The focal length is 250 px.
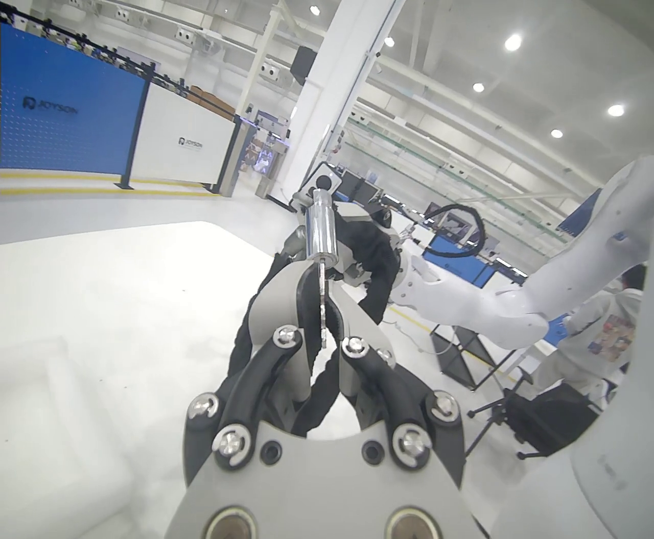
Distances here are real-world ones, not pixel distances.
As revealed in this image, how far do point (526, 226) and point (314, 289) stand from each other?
6550mm

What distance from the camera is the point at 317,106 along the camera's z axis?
398.3 centimetres

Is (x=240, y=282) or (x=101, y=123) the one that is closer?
(x=240, y=282)

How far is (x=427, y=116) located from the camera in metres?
4.89

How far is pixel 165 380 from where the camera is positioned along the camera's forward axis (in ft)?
0.92

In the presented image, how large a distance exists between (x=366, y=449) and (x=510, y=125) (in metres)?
5.84

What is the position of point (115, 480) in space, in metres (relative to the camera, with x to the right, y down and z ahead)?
(-0.148, 0.141, 0.156)

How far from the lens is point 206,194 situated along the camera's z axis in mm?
3401

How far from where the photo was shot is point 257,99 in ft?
14.96

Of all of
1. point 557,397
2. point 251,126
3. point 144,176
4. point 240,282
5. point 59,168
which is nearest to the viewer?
point 240,282

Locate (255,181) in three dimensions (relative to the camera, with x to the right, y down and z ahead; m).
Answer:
(-1.305, -1.918, 4.681)

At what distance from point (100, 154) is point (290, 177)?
2952 millimetres

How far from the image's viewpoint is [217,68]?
4.53 metres

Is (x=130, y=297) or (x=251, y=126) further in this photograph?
(x=251, y=126)

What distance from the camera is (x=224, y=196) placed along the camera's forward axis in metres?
3.61

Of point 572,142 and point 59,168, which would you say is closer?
point 59,168

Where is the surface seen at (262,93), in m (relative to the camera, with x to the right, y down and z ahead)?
(-1.169, -3.608, 4.530)

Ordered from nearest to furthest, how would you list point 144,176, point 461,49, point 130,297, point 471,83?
point 130,297, point 144,176, point 461,49, point 471,83

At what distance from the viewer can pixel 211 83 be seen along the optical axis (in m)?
4.62

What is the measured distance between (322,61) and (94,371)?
4984 mm

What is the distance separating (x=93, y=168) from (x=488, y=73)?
5712mm

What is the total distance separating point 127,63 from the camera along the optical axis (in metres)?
2.02

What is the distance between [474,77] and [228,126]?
423.7 cm
